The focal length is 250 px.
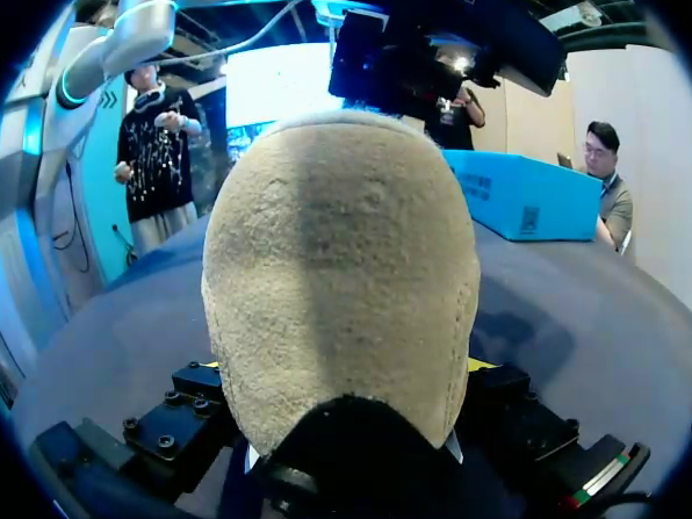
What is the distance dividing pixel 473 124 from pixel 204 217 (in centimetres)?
187.1

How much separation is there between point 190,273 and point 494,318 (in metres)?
0.340

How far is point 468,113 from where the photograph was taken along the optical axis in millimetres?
1401

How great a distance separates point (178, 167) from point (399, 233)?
4.465ft

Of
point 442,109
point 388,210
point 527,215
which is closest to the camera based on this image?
point 388,210

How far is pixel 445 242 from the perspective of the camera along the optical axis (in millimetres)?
60

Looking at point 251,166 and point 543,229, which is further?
point 543,229

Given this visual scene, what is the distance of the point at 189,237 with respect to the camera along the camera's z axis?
1.360 ft

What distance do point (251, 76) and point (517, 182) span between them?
1.942m

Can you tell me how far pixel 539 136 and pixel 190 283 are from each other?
2.695 metres

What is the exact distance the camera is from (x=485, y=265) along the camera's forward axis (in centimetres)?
26.3

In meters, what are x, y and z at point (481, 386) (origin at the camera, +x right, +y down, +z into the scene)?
(0.046, 0.043, 0.066)

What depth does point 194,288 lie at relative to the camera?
23.6 centimetres

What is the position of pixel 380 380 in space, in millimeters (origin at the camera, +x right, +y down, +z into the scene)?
(8, 29, 53)

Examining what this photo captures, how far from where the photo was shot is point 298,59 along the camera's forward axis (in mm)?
1348

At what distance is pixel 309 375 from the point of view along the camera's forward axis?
2.08 inches

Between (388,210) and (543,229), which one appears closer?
(388,210)

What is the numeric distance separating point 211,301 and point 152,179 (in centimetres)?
129.4

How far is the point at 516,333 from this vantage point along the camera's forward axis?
153mm

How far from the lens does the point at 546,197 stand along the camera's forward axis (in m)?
0.302

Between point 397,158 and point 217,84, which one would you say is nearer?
point 397,158

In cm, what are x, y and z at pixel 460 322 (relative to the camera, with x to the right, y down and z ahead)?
(3.2, 1.7, 6.1)

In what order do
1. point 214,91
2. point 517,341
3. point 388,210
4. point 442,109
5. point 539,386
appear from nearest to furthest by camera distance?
point 388,210
point 539,386
point 517,341
point 442,109
point 214,91
